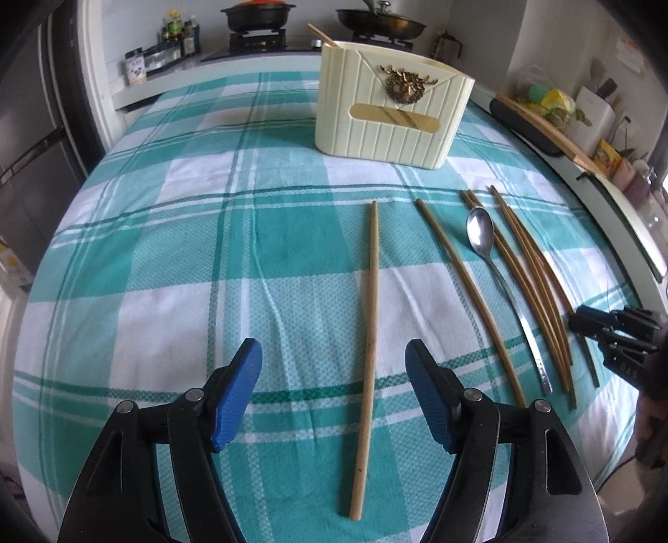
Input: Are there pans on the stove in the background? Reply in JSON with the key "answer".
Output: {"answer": "yes"}
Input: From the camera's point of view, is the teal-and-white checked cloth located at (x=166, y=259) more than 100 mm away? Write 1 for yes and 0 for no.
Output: 1
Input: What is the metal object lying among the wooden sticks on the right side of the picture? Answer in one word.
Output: Spoon
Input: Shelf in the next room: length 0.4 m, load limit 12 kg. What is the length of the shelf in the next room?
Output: It is 0.4 m.
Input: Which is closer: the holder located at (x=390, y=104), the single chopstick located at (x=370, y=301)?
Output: Of the two, the holder located at (x=390, y=104) and the single chopstick located at (x=370, y=301), the one nearest the camera is the single chopstick.
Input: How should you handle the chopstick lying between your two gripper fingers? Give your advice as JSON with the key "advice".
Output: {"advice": "Close the fingers gently across its thin shaft near the middle, then lift it straight up without pressing hard into the cloth."}
